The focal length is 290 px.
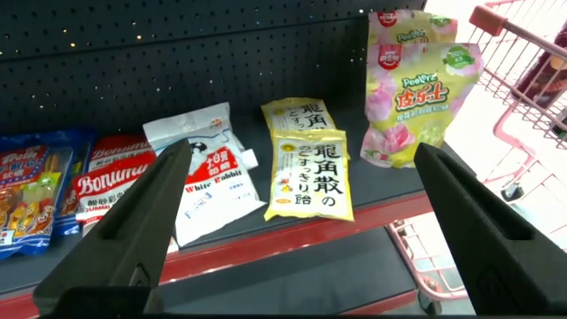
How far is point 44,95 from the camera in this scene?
1.584 ft

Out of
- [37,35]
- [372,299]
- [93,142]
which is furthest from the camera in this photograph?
[372,299]

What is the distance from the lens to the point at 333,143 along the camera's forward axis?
1.720 ft

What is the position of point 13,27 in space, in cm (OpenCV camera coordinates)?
(-38.2, -19.5, 41.1)

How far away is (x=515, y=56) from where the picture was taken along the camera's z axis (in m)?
0.481

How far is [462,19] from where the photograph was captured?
532 millimetres

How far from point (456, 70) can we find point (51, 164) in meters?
0.655

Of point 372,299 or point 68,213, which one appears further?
point 372,299

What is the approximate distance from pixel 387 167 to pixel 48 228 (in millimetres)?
532

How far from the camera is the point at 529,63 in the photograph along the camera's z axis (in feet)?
1.518

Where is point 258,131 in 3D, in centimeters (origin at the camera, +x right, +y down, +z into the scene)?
(-4.9, -6.5, 57.5)

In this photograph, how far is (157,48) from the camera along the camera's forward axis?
483mm

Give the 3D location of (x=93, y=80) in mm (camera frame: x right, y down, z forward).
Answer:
(-321, -143, 488)

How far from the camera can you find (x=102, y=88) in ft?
1.646

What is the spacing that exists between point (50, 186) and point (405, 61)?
0.572 metres

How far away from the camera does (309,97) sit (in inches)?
24.95

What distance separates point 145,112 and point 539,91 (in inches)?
26.94

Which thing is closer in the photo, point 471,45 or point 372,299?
point 471,45

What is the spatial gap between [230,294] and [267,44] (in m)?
0.603

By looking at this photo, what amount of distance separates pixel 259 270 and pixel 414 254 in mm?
427

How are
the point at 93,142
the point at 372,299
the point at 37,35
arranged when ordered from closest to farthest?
1. the point at 37,35
2. the point at 93,142
3. the point at 372,299

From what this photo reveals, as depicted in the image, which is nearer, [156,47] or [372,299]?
[156,47]

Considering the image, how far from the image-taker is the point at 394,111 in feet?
1.482
